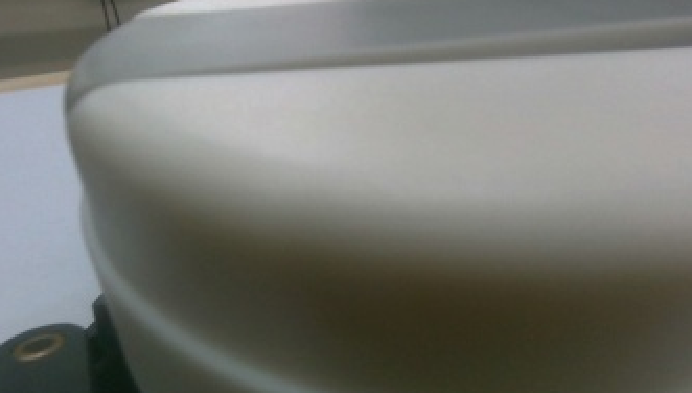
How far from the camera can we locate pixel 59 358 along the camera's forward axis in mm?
63

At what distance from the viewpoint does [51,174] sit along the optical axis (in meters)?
0.241

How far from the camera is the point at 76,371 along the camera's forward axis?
61 mm

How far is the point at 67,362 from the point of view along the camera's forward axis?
0.206 ft

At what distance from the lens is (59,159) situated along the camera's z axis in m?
0.254

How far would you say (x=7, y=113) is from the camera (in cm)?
29.8

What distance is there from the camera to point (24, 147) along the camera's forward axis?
0.264m

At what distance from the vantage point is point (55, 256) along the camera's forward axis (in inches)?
7.52
